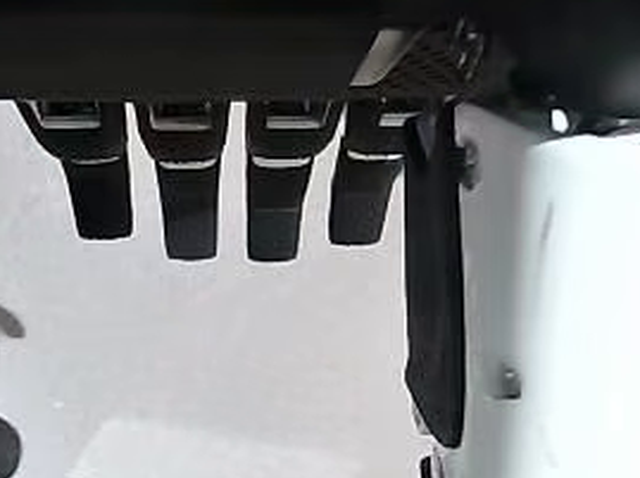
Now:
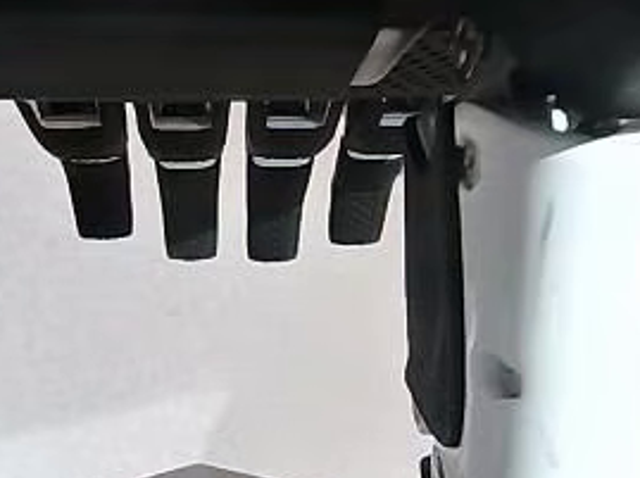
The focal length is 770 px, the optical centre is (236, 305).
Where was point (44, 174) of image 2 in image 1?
hidden
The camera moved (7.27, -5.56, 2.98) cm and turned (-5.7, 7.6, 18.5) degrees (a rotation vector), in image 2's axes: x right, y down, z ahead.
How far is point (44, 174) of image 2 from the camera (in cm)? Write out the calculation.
In image 1: hidden, so can't triangulate
Estimated depth ≈ 69.0 cm
